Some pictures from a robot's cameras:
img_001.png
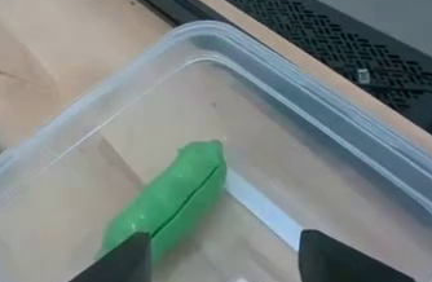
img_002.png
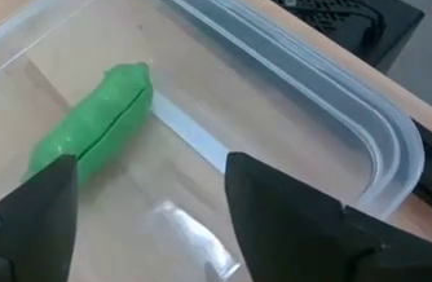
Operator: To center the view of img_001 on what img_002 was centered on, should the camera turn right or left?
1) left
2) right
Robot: 2)
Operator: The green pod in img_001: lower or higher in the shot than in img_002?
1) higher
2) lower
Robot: 2)
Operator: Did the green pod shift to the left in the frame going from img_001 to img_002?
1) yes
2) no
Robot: 1)
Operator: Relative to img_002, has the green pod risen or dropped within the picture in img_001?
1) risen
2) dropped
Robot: 2)
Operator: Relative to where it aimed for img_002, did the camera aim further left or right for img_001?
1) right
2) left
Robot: 2)
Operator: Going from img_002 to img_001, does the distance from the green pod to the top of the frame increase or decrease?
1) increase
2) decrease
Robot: 1)
